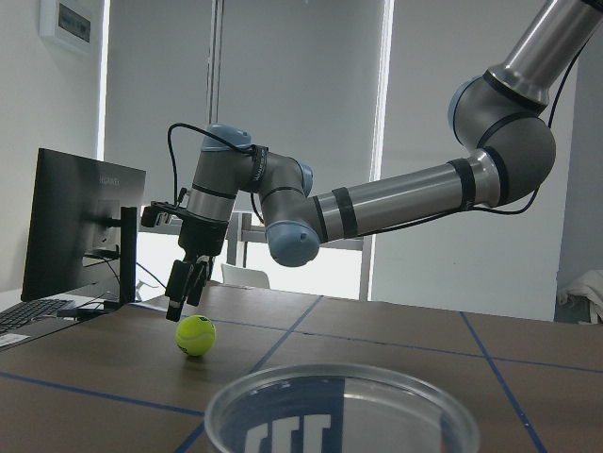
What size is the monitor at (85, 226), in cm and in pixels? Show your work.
True size ≈ 31.5 cm
Endpoints: (78, 288), (93, 159)
Size in pixels = √((93 - 78)² + (288 - 159)²) = 130 px
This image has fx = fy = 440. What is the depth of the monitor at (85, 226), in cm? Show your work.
Depth = focal length · true size / size in pixels = 440 · 31.5 / 130 = 106.6 cm
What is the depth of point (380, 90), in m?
2.527
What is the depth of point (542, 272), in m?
2.423
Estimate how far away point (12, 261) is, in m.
2.258
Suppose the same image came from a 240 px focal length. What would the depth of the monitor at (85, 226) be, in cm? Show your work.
Depth = focal length · true size / size in pixels = 240 · 31.5 / 130 = 58.2 cm
